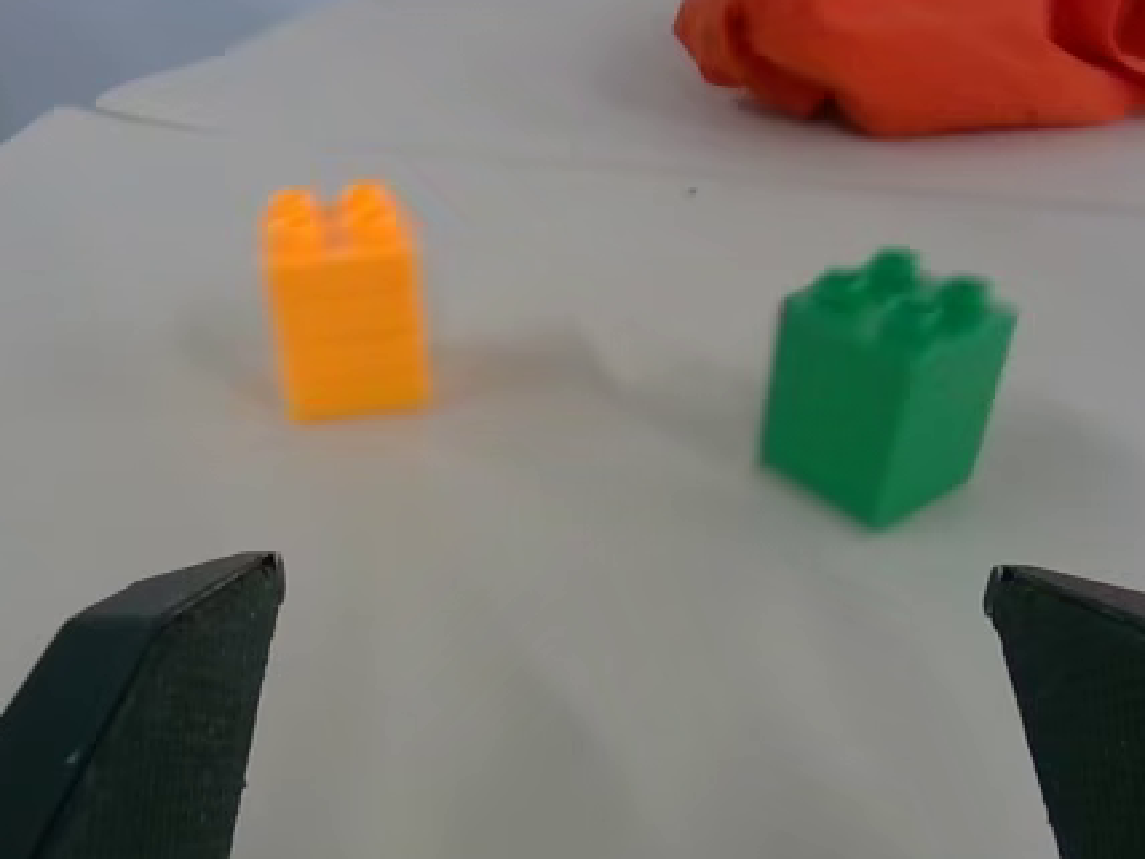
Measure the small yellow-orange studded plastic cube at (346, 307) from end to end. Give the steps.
Actual size ≈ 4.5 cm
Endpoints: (333, 205), (360, 412)
Size in the image = √((360 − 333)² + (412 − 205)²) = 209 px
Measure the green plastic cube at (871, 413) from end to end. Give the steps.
Actual size ≈ 5.0 cm
Endpoints: (844, 510), (915, 257)
Size in the image = √((915 − 844)² + (510 − 257)²) = 263 px
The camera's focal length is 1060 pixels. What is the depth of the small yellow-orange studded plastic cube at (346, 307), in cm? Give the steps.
Depth = focal length × actual size / size in the image = 1060 × 4.5 / 209 = 22.8 cm
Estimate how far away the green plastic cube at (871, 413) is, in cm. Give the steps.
Depth = focal length × actual size / size in the image = 1060 × 5.0 / 263 = 20.2 cm
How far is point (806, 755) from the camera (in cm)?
15.0
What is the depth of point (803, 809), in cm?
14.2
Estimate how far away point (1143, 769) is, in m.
0.077
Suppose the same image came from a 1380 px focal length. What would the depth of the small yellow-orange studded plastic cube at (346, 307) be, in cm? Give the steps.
Depth = focal length × actual size / size in the image = 1380 × 4.5 / 209 = 29.7 cm
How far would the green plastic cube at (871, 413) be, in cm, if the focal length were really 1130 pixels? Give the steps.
Depth = focal length × actual size / size in the image = 1130 × 5.0 / 263 = 21.5 cm
